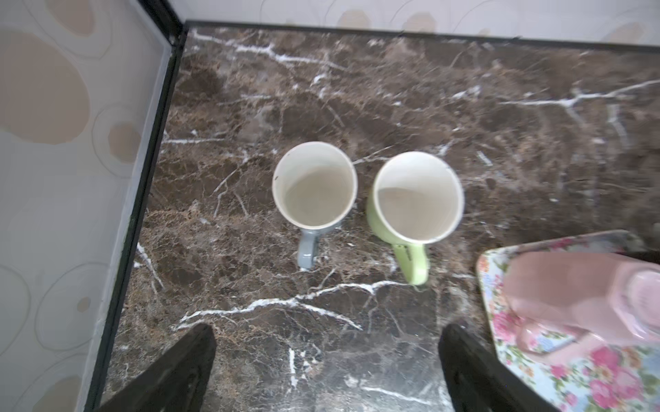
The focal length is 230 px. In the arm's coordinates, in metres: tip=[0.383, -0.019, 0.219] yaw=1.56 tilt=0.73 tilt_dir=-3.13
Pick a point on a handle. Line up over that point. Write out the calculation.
Handle: at (411, 253)
Where the gripper would land: (327, 294)
Error right in the picture ≈ 0.079 m
Error up in the picture ≈ 0.041 m
Picture right, in the arm's axes = (cos(yaw), sin(yaw)) = (cos(1.56), sin(1.56)) = (0.011, 1.000)
Picture up, in the arm's axes = (-sin(yaw), cos(yaw)) = (-1.000, 0.011)
Move = error right × picture right + error up × picture up = 0.079 × (0.011, 1.000) + 0.041 × (-1.000, 0.011) = (-0.040, 0.079) m
Goal = tip + move = (0.383, -0.019) + (-0.040, 0.079) = (0.343, 0.060) m
Length of the move = √((-0.040)² + 0.079²) = 0.089 m
Lined up before the move (within 0.02 m)? 0.089 ≥ 0.02, so no
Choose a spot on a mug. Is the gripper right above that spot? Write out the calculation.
Mug: at (418, 178)
Where the gripper would land: (327, 294)
Error right in the picture ≈ 0.100 m
Error up in the picture ≈ 0.118 m
Picture right, in the arm's axes = (cos(yaw), sin(yaw)) = (cos(1.56), sin(1.56)) = (0.011, 1.000)
Picture up, in the arm's axes = (-sin(yaw), cos(yaw)) = (-1.000, 0.011)
Move = error right × picture right + error up × picture up = 0.100 × (0.011, 1.000) + 0.118 × (-1.000, 0.011) = (-0.117, 0.101) m
Goal = tip + move = (0.383, -0.019) + (-0.117, 0.101) = (0.266, 0.082) m
Length of the move = √((-0.117)² + 0.101²) = 0.155 m
Lined up (within 0.02 m)? 0.155 ≥ 0.02, so no
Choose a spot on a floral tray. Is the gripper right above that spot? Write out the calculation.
Floral tray: at (599, 374)
Where the gripper would land: (327, 294)
Error right in the picture ≈ 0.319 m
Error up in the picture ≈ -0.085 m
Picture right, in the arm's axes = (cos(yaw), sin(yaw)) = (cos(1.56), sin(1.56)) = (0.011, 1.000)
Picture up, in the arm's axes = (-sin(yaw), cos(yaw)) = (-1.000, 0.011)
Move = error right × picture right + error up × picture up = 0.319 × (0.011, 1.000) + (-0.085) × (-1.000, 0.011) = (0.089, 0.318) m
Goal = tip + move = (0.383, -0.019) + (0.089, 0.318) = (0.472, 0.299) m
Length of the move = √(0.089² + 0.318²) = 0.330 m
Lined up (within 0.02 m)? 0.330 ≥ 0.02, so no
